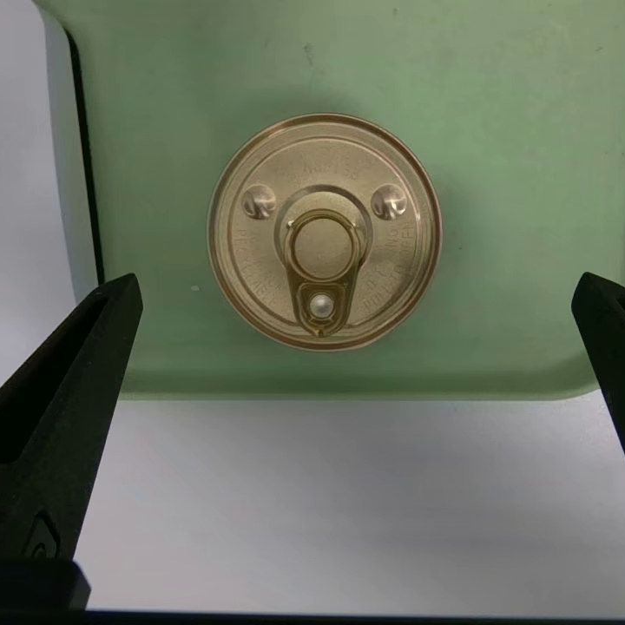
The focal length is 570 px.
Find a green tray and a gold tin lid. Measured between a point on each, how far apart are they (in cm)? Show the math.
Green tray: at (523, 88), depth ≈ 17.7 cm
Gold tin lid: at (323, 211), depth ≈ 15.8 cm
Offset in the image plane ≈ 7.7 cm
Depth offset = 17.7 − 15.8 = 1.9 cm
Total distance = √(offset in the image plane² + depth offset²) = √(7.7² + 1.9²) = 7.9 cm
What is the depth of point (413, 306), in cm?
16.0
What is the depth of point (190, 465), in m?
0.22
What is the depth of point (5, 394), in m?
0.08
